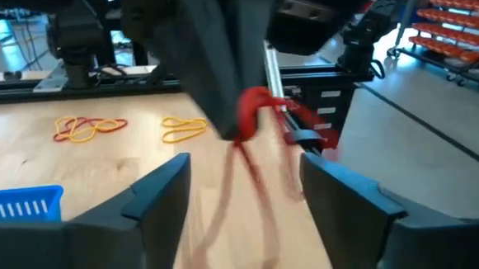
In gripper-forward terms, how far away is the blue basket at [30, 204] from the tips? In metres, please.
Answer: 0.10 m
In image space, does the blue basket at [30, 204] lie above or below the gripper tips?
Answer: below
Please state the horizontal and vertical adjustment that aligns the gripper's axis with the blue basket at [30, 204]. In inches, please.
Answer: left 7 in / down 4 in
